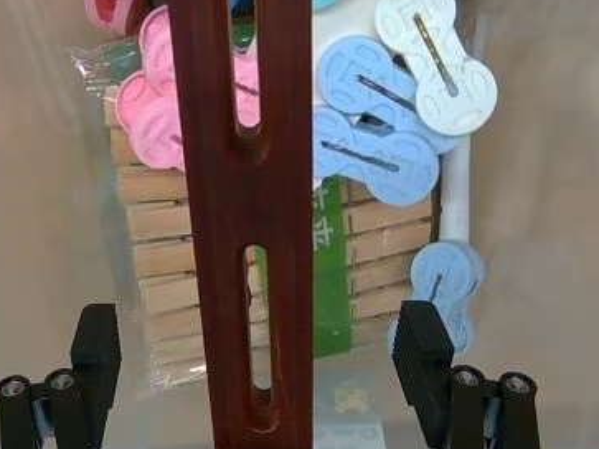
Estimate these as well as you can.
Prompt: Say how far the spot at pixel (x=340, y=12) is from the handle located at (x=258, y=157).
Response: roughly 125mm

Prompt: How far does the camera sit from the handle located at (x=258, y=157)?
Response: roughly 104mm

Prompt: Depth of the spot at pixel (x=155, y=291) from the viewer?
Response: roughly 247mm

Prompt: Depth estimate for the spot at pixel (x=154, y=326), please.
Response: roughly 253mm

